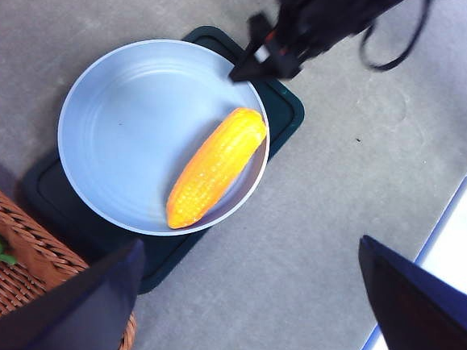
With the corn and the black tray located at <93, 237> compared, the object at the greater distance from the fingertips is the black tray.
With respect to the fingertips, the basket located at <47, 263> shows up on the left side of the frame.
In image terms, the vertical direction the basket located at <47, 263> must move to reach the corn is up.
